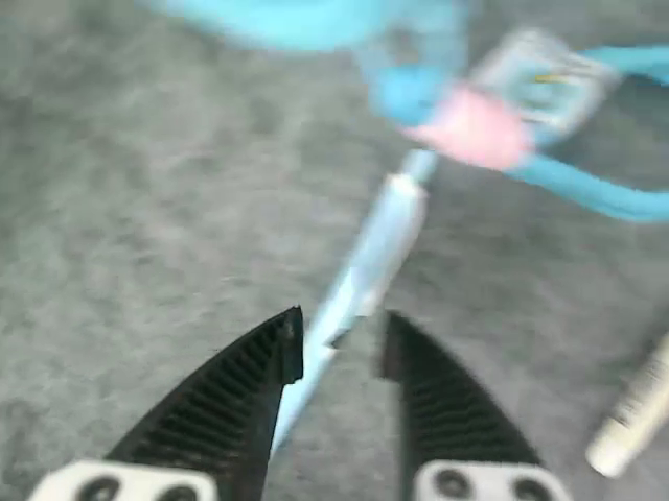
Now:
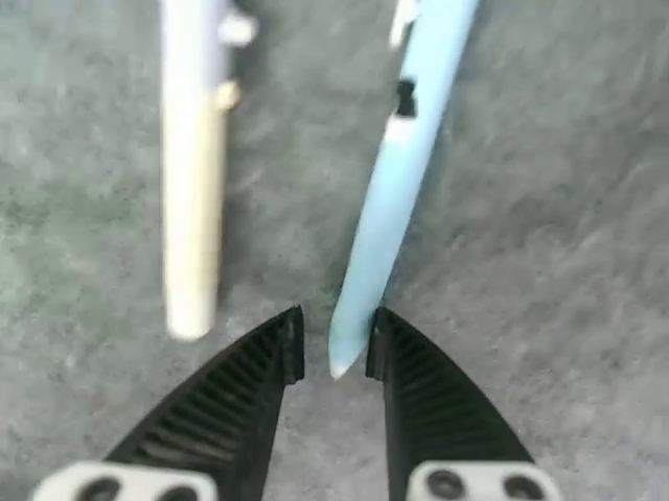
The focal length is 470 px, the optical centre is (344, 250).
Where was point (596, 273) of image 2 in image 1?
out of view
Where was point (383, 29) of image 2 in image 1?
out of view
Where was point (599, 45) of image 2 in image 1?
out of view
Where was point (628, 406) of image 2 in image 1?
out of view
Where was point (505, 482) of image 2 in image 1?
on the gripper
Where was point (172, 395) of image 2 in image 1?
on the gripper
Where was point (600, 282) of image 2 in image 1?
out of view
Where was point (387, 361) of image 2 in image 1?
on the gripper
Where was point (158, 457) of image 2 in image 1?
on the gripper
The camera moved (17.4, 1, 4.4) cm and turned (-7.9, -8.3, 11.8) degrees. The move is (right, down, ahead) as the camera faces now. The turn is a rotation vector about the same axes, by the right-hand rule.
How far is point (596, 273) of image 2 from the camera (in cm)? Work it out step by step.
Match in image 1: out of view, so can't triangulate
Estimated depth: about 12.5 cm
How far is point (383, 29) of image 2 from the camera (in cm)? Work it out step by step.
Match in image 1: out of view, so can't triangulate
Estimated depth: about 10.1 cm
